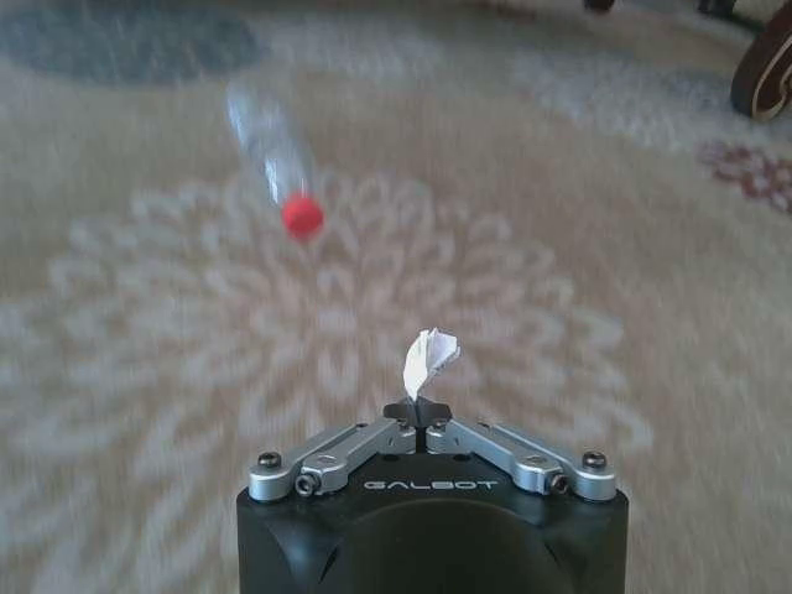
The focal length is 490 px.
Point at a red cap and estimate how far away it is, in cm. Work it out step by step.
Position in the image: (303, 217)
Opposite edges: (288, 199), (314, 232)
Size in pixels = √((314 - 288)² + (232 - 199)²) = 42 px
Physical size ≈ 3.2 cm
Distance from the camera = focal length × physical size / size in pixels = 490 × 3.2 / 42 = 37.3 cm
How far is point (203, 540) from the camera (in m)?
0.23
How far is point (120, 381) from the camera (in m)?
0.29
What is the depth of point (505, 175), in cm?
55.3
